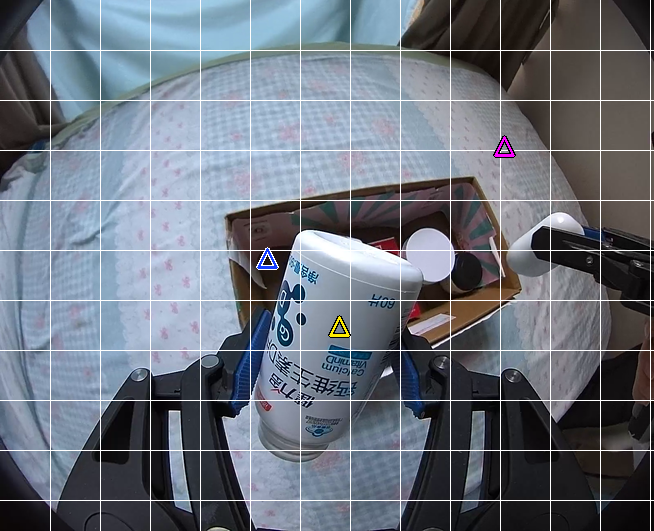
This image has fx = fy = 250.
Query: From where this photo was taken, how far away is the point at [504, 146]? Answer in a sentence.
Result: From the viewpoint of this photo, the point at [504, 146] is 45.1 cm away.
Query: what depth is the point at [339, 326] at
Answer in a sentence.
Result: Seen from the camera, the point at [339, 326] lies at a depth of 6.7 cm.
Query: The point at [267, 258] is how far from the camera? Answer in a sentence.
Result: From the lens, the point at [267, 258] is about 30.7 cm away.
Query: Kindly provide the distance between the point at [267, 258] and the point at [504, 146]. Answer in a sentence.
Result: The point at [267, 258] and the point at [504, 146] sit about 57.8 cm from each other.
